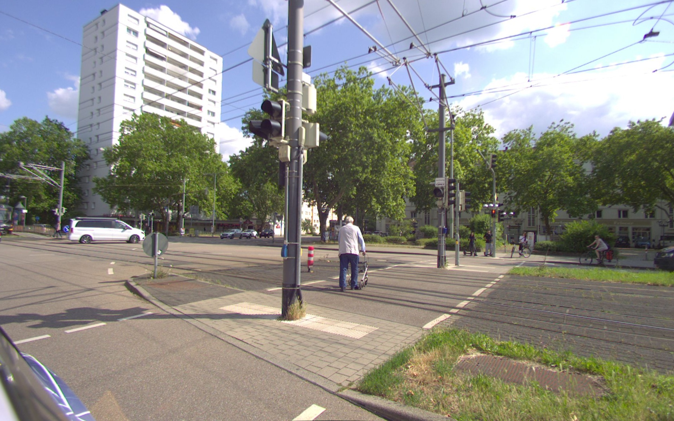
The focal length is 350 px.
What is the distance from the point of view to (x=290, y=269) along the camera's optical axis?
12704mm

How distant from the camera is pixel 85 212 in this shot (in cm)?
7516

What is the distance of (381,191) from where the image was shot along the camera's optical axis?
36.8m

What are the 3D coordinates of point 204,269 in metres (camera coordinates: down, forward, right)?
(2.03, 12.01, -4.38)

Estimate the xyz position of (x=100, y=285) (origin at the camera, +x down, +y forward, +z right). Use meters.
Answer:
(1.80, 8.50, -5.61)

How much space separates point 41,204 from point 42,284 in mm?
75645

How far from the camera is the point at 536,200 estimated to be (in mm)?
54518

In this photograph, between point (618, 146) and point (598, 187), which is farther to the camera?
point (598, 187)

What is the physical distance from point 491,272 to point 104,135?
81.9 m

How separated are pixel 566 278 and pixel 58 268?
17.1 m

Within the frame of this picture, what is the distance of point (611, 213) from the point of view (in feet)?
213

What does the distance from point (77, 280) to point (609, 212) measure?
80592 mm

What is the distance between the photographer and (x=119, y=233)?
2741 cm

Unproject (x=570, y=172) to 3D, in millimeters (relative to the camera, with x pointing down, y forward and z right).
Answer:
(-4739, 46776, 31960)

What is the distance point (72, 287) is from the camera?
8248 mm

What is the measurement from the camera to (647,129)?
43.8 m

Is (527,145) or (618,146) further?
(527,145)

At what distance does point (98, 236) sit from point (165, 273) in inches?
787

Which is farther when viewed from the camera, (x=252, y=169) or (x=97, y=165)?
(x=97, y=165)

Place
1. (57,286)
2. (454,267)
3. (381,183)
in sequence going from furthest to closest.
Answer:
(381,183)
(454,267)
(57,286)

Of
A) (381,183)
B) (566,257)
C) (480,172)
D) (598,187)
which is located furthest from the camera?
(480,172)

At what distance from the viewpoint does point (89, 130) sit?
76.7m

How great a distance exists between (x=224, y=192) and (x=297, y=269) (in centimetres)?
6456
